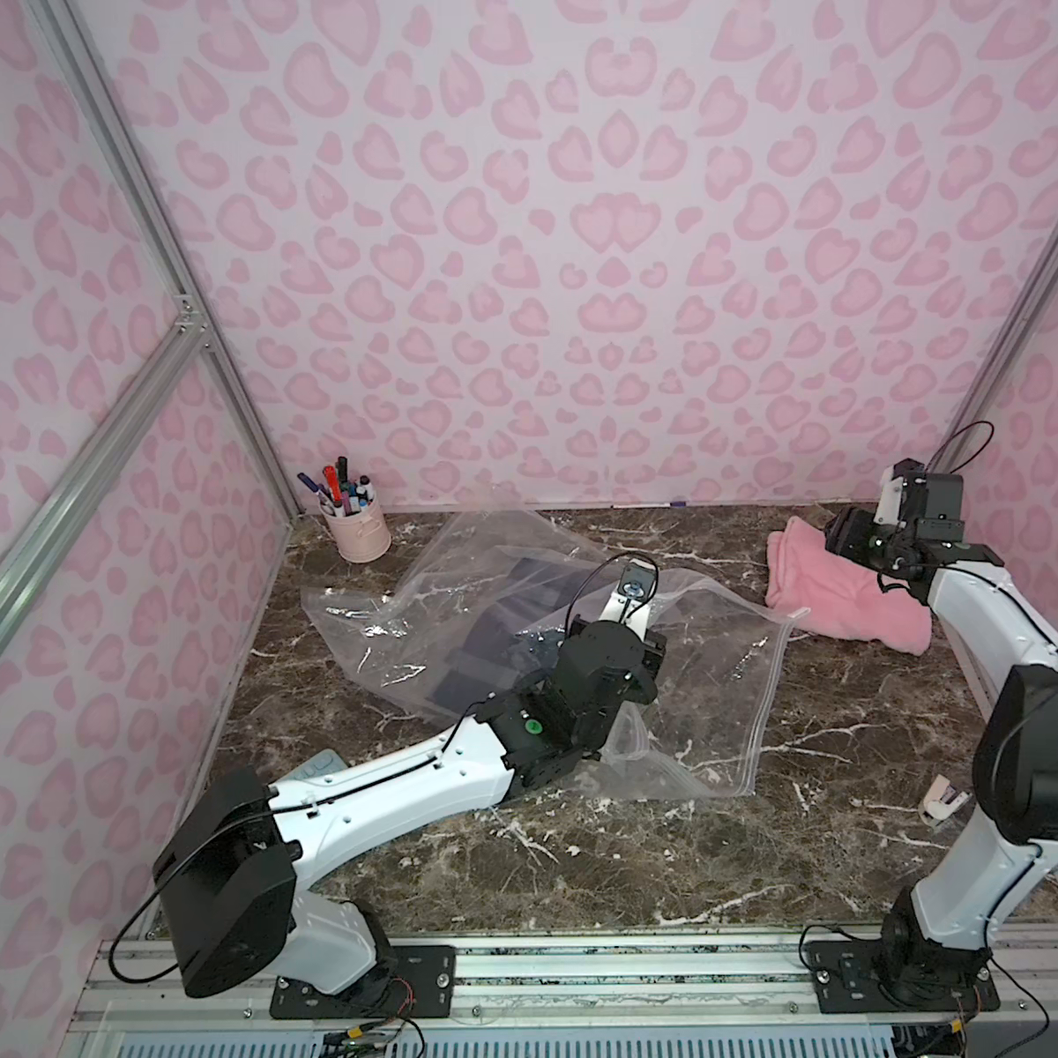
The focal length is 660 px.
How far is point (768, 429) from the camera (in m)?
1.15
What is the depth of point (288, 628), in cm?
107.7
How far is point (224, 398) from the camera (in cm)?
104.5
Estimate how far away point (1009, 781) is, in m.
0.50
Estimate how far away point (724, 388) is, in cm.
108.4
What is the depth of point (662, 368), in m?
1.06
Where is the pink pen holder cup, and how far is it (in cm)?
(366, 534), 110.4 cm
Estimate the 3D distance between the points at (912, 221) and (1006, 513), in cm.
47.4
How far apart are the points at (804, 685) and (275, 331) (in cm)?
96.5
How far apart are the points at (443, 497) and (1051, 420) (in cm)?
99.5
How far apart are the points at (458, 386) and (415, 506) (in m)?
0.28
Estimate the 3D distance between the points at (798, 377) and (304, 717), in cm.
93.4
